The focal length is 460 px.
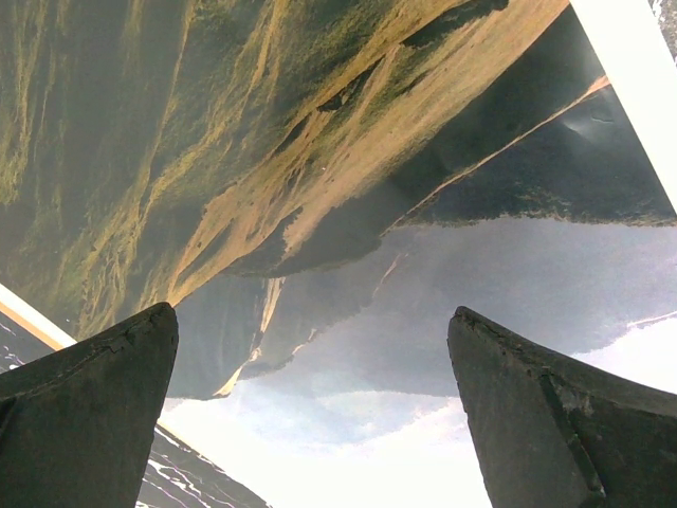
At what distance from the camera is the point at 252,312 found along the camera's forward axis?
0.668 ft

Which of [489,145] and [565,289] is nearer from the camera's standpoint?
[489,145]

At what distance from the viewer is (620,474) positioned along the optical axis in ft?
0.22

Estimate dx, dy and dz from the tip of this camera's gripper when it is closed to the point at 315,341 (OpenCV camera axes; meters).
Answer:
(-0.001, 0.020, 0.057)

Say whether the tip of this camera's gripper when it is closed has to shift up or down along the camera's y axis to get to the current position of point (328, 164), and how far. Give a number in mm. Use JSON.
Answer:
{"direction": "up", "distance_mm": 49}

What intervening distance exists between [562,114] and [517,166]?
0.02 meters

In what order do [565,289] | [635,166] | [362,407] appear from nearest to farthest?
[635,166], [565,289], [362,407]

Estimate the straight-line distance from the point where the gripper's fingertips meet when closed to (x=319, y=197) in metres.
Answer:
0.04

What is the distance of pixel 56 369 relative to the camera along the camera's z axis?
0.09 meters

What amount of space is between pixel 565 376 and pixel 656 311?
0.10 m

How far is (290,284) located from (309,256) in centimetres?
1.8

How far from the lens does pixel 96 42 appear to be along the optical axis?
141 millimetres

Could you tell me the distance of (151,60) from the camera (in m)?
0.14

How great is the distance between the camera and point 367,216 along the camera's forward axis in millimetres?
160

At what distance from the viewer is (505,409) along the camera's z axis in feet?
0.35

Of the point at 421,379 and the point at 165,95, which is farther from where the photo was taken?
the point at 421,379

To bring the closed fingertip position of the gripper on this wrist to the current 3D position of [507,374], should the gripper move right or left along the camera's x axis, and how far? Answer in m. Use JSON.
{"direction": "right", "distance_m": 0.047}

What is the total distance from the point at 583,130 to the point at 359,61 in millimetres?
65

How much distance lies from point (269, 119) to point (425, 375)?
0.13 m

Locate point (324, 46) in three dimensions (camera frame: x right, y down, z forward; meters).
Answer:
(-0.004, -0.058, 0.128)

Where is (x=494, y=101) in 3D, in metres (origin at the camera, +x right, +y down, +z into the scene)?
(0.043, -0.042, 0.128)

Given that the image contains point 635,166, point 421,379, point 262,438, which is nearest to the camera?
point 635,166

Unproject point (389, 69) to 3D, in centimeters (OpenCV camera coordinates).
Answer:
(1.4, -5.1, 12.8)

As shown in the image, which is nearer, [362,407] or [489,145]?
[489,145]

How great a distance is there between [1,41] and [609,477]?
20.3cm

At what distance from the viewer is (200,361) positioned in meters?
0.24

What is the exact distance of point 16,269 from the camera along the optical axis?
22.3 cm
